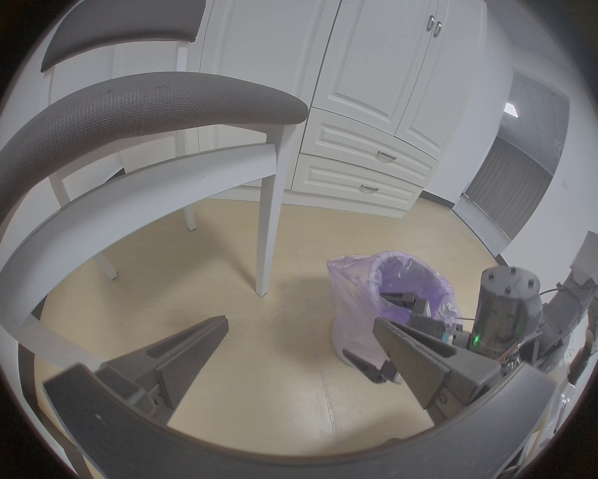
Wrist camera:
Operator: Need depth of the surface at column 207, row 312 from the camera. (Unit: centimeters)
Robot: 37 centimeters
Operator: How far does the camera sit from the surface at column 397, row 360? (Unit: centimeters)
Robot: 6 centimeters
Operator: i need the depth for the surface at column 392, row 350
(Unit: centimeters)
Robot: 7 centimeters
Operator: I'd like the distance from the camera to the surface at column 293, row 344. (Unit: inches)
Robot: 14 inches
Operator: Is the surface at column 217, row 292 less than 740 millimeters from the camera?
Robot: yes
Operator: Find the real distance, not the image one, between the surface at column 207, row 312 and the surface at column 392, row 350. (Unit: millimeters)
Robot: 436 millimeters
